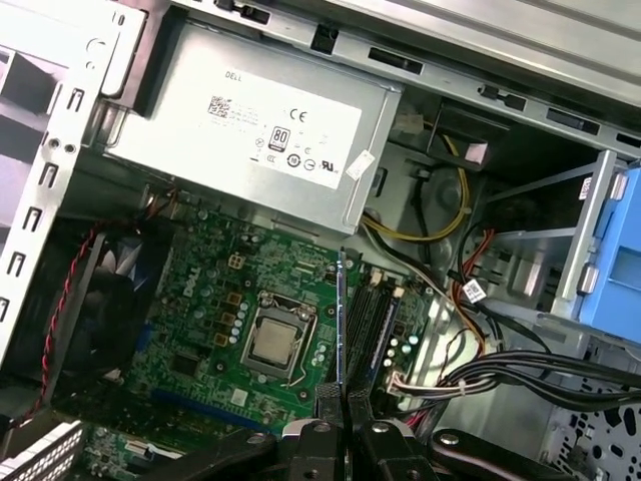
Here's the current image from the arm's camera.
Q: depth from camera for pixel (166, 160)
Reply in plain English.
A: Estimated at 0.201 m.
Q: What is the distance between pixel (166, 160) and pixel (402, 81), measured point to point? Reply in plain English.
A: It comes to 0.124 m.
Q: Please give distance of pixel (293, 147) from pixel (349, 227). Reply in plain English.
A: Best guess: 0.049 m.
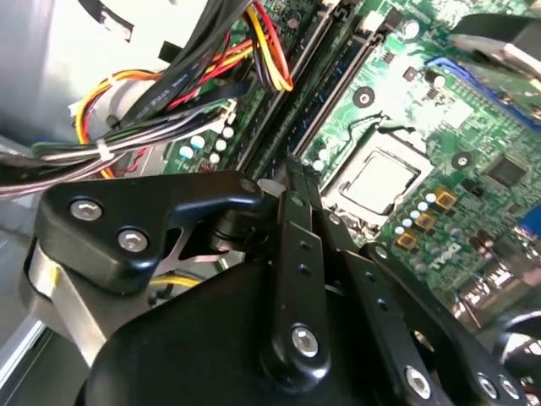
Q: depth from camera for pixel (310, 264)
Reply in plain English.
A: Estimated at 0.086 m.
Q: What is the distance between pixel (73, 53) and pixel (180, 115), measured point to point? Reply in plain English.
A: It comes to 0.105 m.
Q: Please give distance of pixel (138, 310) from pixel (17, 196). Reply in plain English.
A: Best guess: 0.095 m.
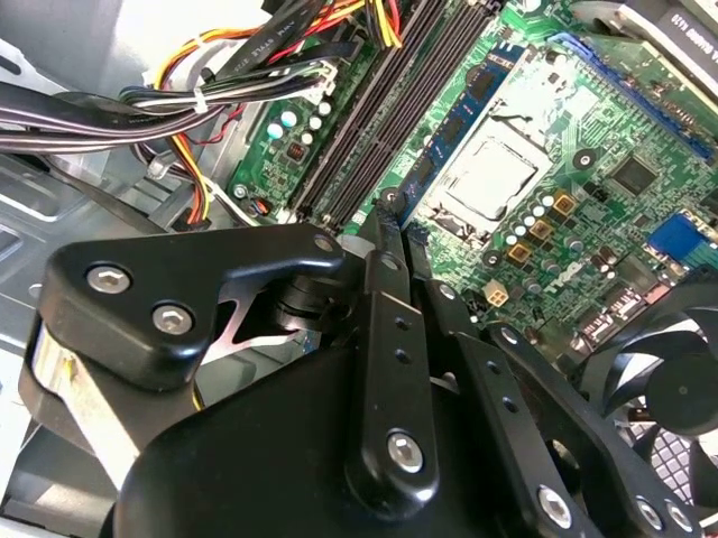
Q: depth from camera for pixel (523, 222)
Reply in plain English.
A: Estimated at 0.253 m.
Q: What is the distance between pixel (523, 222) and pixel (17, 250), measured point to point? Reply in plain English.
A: It comes to 0.235 m.
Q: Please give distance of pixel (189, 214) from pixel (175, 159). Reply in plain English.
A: Best guess: 0.029 m.
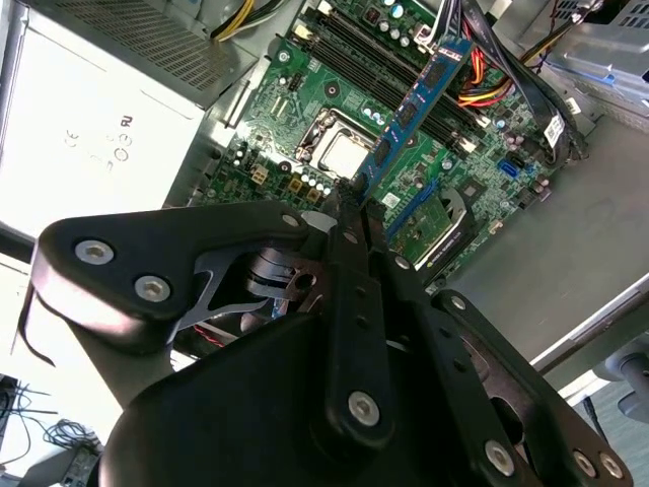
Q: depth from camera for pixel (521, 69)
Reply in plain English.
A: Estimated at 0.237 m.
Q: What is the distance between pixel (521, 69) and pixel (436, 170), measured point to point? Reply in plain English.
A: It comes to 0.113 m.
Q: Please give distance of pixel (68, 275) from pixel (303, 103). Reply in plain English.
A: Best guess: 0.273 m.
